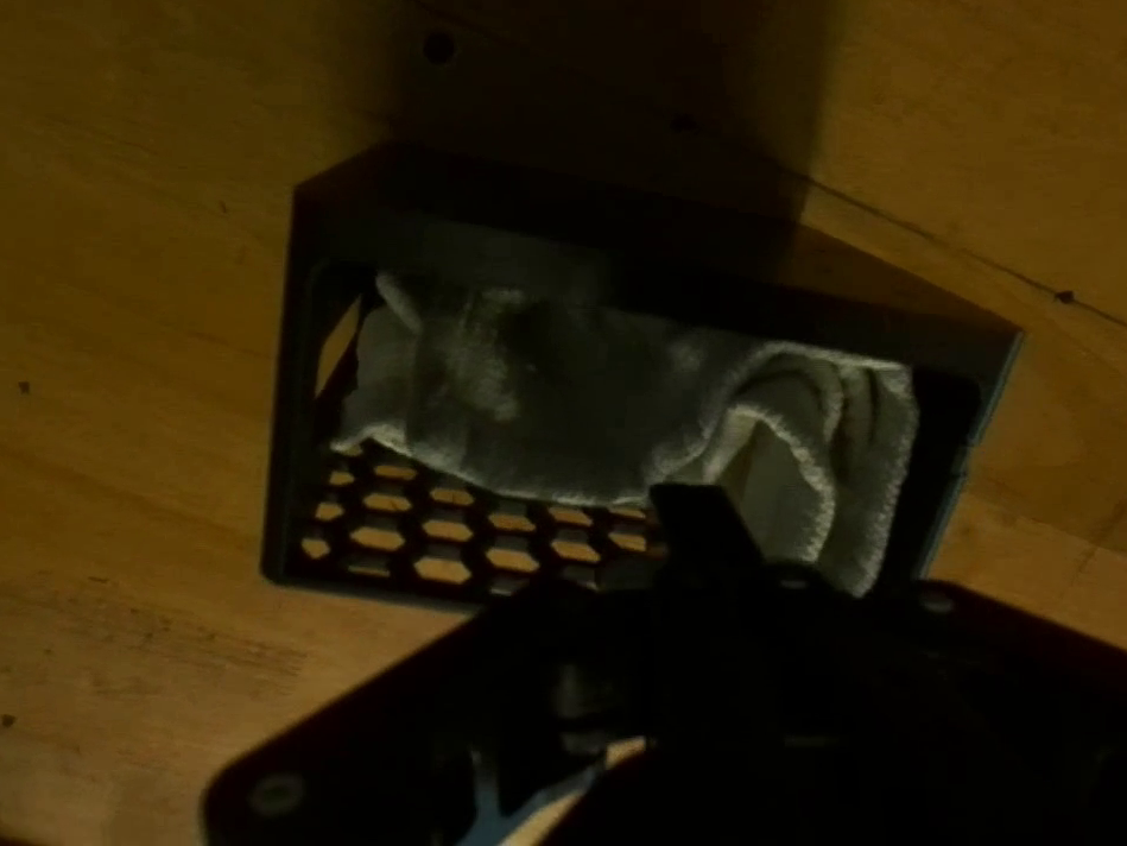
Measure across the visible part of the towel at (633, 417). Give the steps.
Physical size ≈ 12.6 cm
Edges: (356, 346), (899, 485)
Apparent size = √((899 − 356)² + (485 − 346)²) = 561 px
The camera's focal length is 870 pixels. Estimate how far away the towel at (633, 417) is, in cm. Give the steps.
Depth = focal length × physical size / apparent size = 870 × 12.6 / 561 = 19.5 cm
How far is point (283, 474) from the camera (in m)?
0.173
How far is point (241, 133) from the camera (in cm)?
26.9
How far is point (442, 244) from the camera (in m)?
0.153
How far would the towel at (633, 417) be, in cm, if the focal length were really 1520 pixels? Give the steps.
Depth = focal length × physical size / apparent size = 1520 × 12.6 / 561 = 34.1 cm
